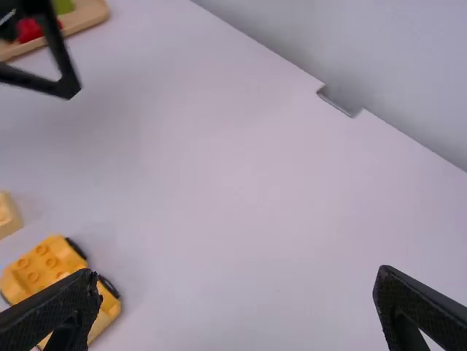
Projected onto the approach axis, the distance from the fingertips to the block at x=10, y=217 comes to 15 cm.
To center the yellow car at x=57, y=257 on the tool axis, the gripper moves 15 cm left and 9 cm down.
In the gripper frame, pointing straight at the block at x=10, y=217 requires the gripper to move down.
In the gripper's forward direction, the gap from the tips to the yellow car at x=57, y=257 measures 12 cm.
